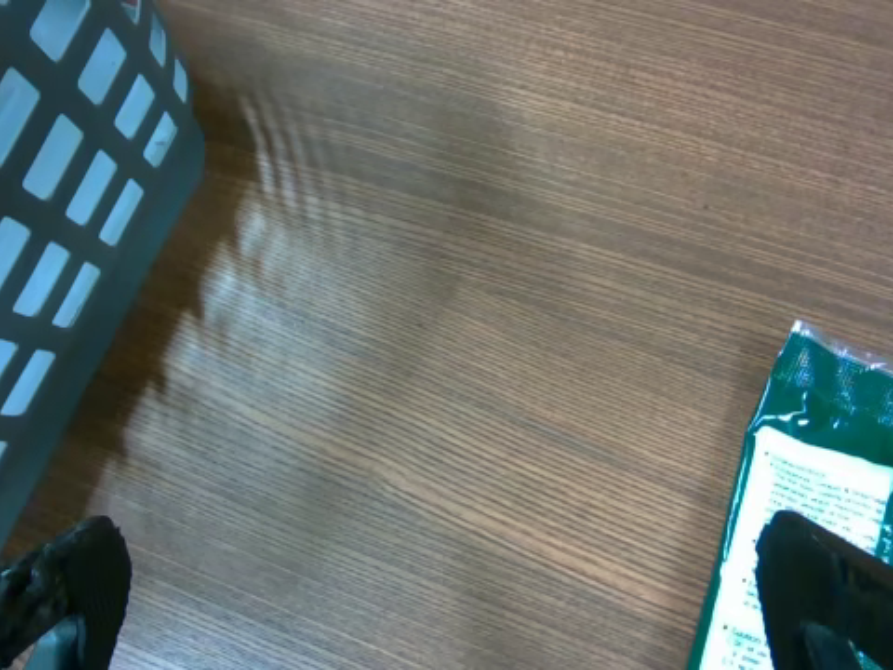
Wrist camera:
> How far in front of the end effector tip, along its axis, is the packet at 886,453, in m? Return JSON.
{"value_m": 0.120}
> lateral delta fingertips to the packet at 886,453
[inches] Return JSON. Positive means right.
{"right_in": 6.8}
